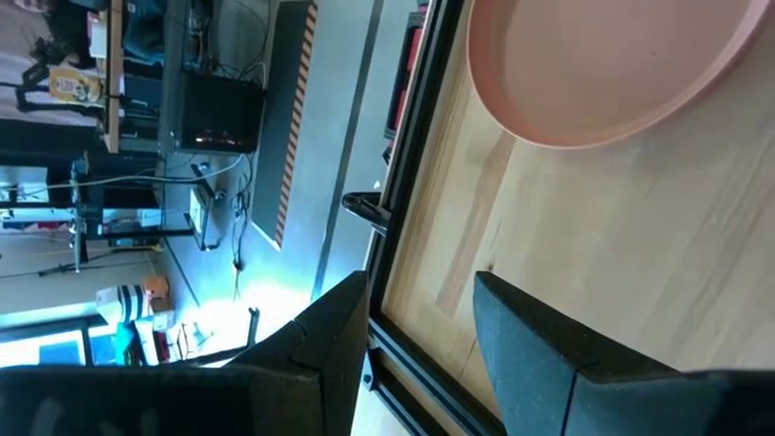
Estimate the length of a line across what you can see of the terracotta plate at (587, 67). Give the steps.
True span ≈ 16.3 cm
Opposite edges: (471, 73), (719, 73)
Span in pixels = 719 - 471 = 248 px
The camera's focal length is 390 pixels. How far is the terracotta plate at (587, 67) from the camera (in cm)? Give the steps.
Depth = focal length * true span / span in pixels = 390 * 16.3 / 248 = 25.6 cm
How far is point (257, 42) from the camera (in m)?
2.75
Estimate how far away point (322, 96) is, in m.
2.13
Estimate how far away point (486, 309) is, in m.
0.09
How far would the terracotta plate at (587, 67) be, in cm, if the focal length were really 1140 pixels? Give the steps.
Depth = focal length * true span / span in pixels = 1140 * 16.3 / 248 = 74.9 cm
